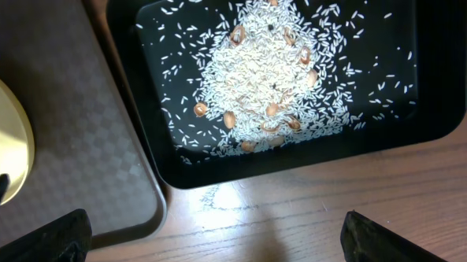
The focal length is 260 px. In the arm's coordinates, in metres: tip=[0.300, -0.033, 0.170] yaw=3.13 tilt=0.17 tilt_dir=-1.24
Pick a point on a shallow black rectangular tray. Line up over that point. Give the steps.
Shallow black rectangular tray: pixel (431, 28)
Spot straight below the gripper: (223, 128)
Offset right in the picture ≈ 0.176 m
Offset up in the picture ≈ 0.094 m
Picture right, in the arm's axes = (cos(yaw), sin(yaw)) = (cos(3.13), sin(3.13)) = (-1.000, 0.012)
Picture up, in the arm's axes = (-sin(yaw), cos(yaw)) = (-0.012, -1.000)
Move = offset right × picture right + offset up × picture up = 0.176 × (-1.000, 0.012) + 0.094 × (-0.012, -1.000) = (-0.177, -0.092) m
New position = tip + move = (0.300, -0.033) + (-0.177, -0.092) = (0.123, -0.125) m
Distance to move = √((-0.177)² + (-0.092)²) = 0.199 m
Lined up already (within 0.02 m)? 0.199 ≥ 0.02, so no
